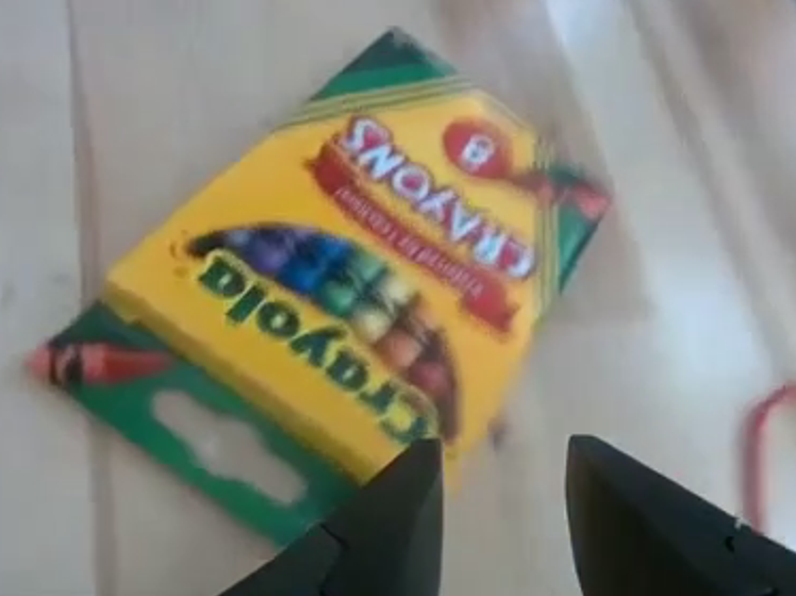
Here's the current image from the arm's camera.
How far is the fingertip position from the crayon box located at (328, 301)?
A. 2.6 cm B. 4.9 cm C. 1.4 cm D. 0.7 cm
B
